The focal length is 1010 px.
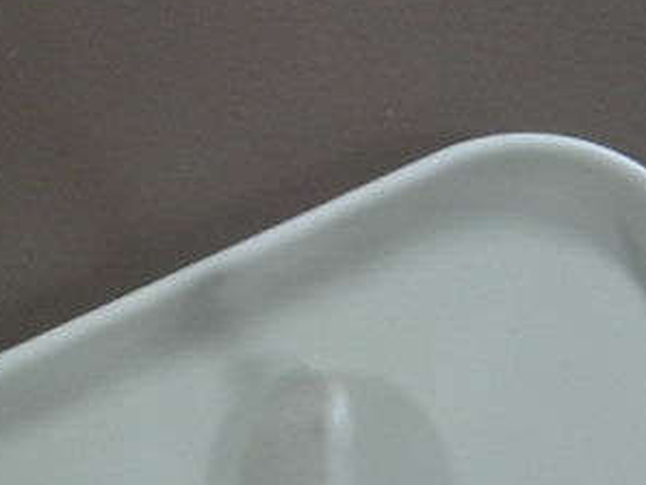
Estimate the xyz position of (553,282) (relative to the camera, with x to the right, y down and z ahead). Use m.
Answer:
(0.037, 0.007, 0.166)

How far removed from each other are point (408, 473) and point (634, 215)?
54 mm

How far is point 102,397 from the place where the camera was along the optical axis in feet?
0.518

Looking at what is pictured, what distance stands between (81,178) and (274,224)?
32 mm

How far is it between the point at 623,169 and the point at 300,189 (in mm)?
50

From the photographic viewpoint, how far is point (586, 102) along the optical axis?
6.70 inches

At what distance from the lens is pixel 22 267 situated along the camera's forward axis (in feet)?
0.525

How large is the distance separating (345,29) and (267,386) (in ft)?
0.197

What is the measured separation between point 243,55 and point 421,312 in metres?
0.051

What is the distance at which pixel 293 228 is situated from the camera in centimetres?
15.4

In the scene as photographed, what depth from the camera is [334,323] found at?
0.162 m

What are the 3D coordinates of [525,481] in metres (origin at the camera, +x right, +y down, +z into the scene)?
(0.032, 0.038, 0.164)

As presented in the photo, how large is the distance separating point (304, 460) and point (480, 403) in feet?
0.099

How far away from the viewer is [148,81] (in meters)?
0.163

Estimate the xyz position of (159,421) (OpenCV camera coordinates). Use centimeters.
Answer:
(-2.6, 2.8, 15.9)

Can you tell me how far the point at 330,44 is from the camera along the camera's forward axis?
0.166 m

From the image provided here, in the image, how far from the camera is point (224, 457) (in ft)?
0.523

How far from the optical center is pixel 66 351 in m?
0.154
